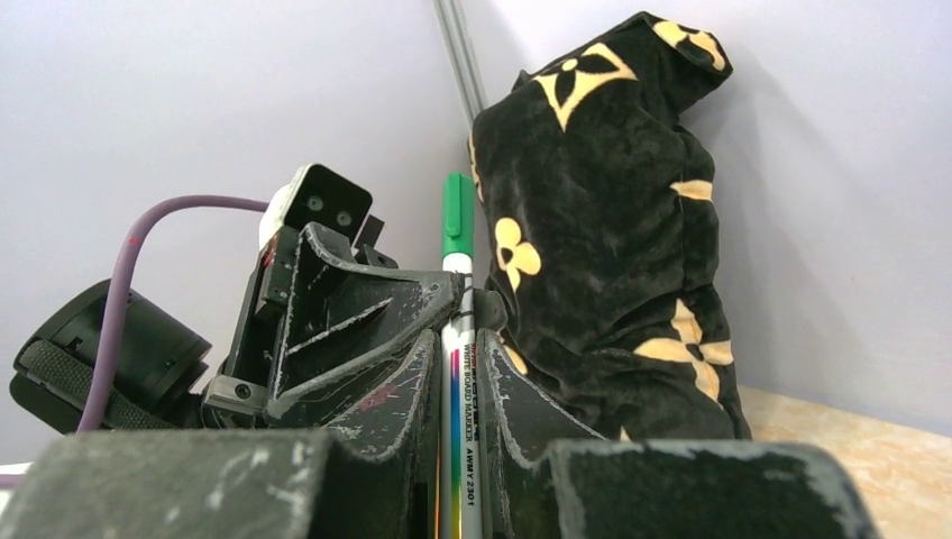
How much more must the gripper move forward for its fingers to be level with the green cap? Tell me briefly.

Roughly 2.3 inches.

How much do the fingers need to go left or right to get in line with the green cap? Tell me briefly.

It's 0.1 inches to the left.

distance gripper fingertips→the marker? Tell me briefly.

My estimate: 1.9 inches.

